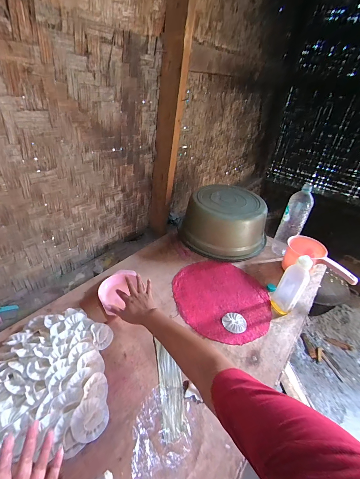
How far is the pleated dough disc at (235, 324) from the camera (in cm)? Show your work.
Endpoints: (221, 323), (246, 323)
Real size ~ 8.0 cm
Size in the image = 246 - 221 = 25 px
Focal length ~ 230 px
Depth = focal length * real size / size in the image = 230 * 8.0 / 25 = 73.6 cm
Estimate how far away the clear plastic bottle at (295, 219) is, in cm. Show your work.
Endpoints: (310, 183), (278, 255)
Real size ~ 32.6 cm
Size in the image = sqrt((310 - 278)**2 + (255 - 183)**2) = 79 px
Depth = focal length * real size / size in the image = 230 * 32.6 / 79 = 94.9 cm
